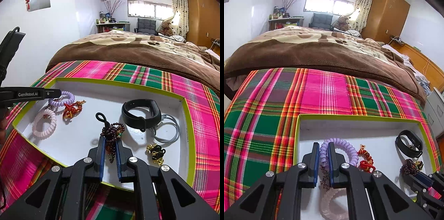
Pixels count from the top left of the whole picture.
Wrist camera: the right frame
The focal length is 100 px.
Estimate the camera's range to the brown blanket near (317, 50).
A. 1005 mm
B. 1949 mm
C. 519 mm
C

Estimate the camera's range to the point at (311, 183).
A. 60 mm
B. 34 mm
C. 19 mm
A

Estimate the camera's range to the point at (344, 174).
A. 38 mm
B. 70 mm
B

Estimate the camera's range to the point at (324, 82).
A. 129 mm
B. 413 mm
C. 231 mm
C

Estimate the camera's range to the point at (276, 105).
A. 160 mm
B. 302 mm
A

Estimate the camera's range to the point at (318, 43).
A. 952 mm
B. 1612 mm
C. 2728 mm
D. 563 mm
D

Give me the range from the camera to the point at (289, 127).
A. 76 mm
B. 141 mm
B

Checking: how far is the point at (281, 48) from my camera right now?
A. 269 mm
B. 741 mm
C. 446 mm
C

